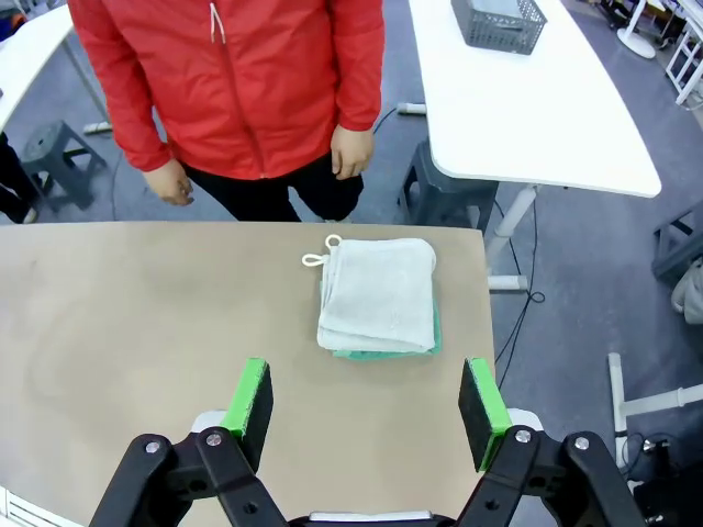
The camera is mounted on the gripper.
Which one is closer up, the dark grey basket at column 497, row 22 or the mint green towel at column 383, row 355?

the mint green towel

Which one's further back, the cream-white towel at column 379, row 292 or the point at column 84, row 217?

the point at column 84, row 217

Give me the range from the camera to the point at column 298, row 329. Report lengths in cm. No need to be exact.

63 centimetres

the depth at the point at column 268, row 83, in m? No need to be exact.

0.54 metres

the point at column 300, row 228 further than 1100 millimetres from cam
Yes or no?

no

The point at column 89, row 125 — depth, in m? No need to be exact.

2.01 metres

